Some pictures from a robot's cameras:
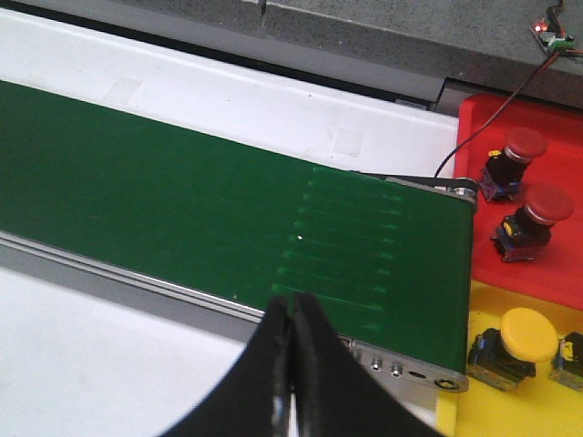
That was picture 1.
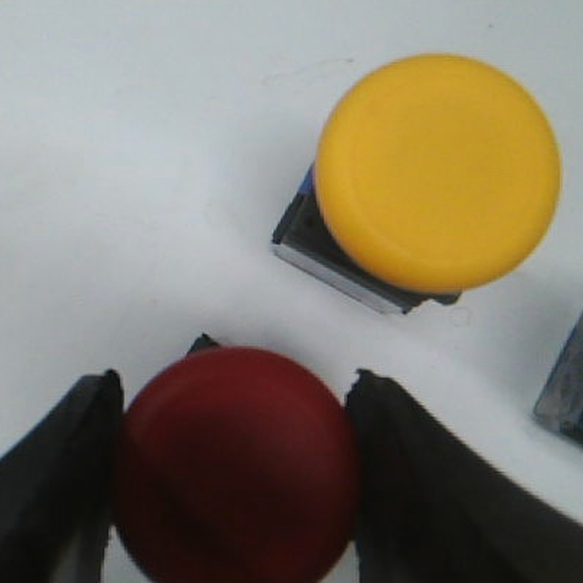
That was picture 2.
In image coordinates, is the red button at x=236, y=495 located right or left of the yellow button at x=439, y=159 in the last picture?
Left
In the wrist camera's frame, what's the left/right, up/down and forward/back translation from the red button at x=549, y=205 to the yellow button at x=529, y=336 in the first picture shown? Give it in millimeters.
52 millimeters left, 88 millimeters down and 67 millimeters back
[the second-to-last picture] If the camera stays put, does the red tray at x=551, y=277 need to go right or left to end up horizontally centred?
Left
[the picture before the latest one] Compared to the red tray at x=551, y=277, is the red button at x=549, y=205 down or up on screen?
Up
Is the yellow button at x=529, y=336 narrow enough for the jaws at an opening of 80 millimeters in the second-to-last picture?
Yes
